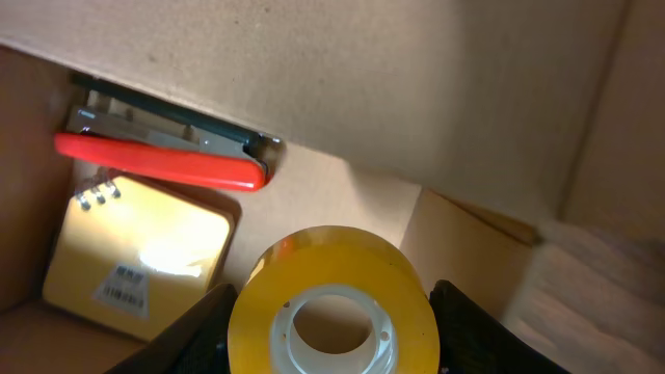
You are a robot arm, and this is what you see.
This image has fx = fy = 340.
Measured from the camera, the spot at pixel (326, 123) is 8.2 centimeters away.
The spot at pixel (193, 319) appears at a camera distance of 7.1 centimeters.
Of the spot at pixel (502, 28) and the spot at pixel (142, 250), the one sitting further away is the spot at pixel (142, 250).
